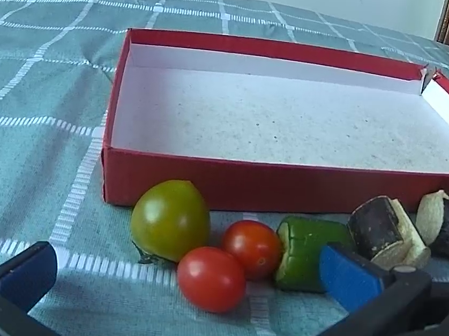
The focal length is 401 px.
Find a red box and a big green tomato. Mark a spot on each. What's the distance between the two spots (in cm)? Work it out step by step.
Red box: pixel (308, 179), depth: about 19.0 cm
Big green tomato: pixel (170, 220), depth: about 15.9 cm
Gap in the image plane: about 6.8 cm
Depth gap = 19.0 - 15.9 = 3.1 cm
Straight-line distance = sqrt(gap in the image plane^2 + depth gap^2) = sqrt(6.8^2 + 3.1^2) = 7.5 cm
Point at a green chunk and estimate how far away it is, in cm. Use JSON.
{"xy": [300, 243], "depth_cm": 15.6}
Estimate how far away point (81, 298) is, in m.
0.147
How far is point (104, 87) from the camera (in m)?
0.305
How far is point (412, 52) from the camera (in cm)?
55.1
